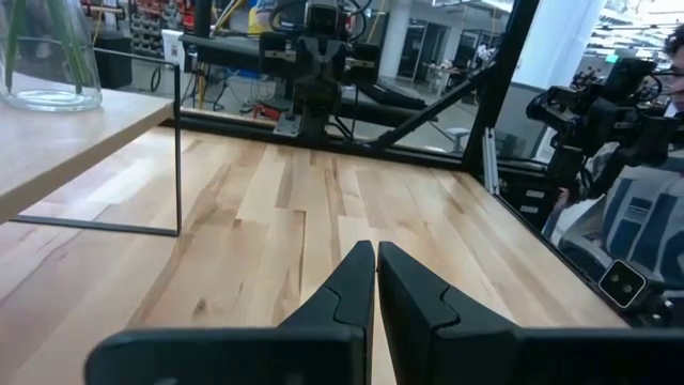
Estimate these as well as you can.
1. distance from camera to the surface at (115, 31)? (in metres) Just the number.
2.997
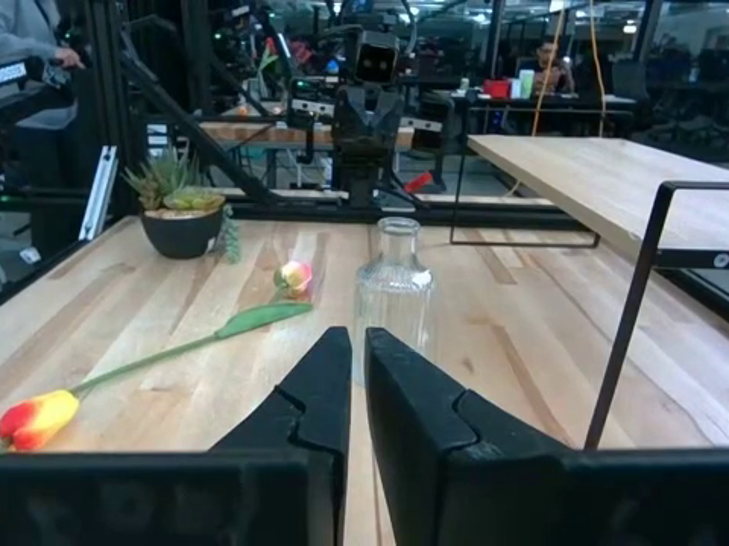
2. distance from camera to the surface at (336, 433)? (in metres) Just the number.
0.063
